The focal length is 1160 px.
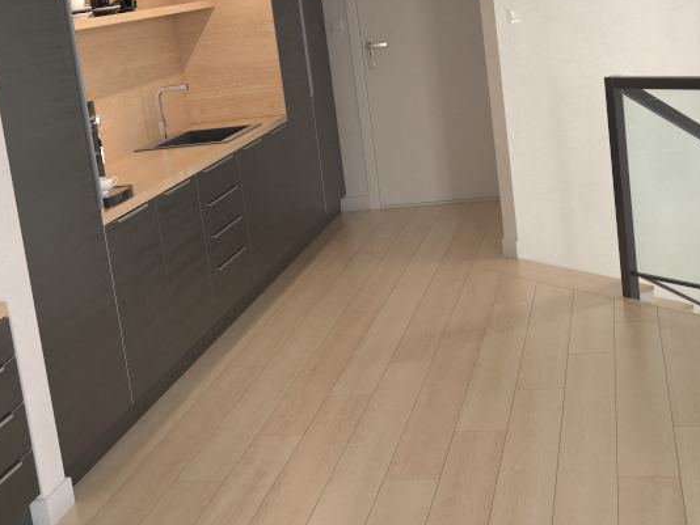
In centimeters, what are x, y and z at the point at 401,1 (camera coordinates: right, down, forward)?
(34, -171, 757)

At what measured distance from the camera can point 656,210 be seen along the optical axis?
16.7 feet

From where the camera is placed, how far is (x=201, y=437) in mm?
4293

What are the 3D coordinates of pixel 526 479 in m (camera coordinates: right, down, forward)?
(0.54, 0.67, 3.66)

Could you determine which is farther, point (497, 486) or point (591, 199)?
point (591, 199)

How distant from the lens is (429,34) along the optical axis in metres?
7.59

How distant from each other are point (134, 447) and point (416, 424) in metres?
1.04

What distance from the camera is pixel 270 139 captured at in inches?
249

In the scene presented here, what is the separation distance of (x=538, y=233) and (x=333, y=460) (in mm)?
2670

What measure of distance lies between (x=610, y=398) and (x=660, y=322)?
33.8 inches

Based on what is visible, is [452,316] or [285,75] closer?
[452,316]

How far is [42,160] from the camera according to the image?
3796 mm

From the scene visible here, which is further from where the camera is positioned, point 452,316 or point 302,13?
point 302,13

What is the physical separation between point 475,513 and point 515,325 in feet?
5.79

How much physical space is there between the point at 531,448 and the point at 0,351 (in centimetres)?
172

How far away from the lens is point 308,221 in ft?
23.0

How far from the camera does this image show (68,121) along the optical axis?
4.00 m

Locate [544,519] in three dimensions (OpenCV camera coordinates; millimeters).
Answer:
(551, 729, 3399)

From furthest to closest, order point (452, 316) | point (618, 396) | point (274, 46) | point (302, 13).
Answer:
point (302, 13)
point (274, 46)
point (452, 316)
point (618, 396)

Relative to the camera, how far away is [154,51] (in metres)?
6.32

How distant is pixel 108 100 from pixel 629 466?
3234 millimetres

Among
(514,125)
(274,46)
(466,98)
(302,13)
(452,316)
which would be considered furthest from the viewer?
(466,98)

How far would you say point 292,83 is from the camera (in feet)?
22.5
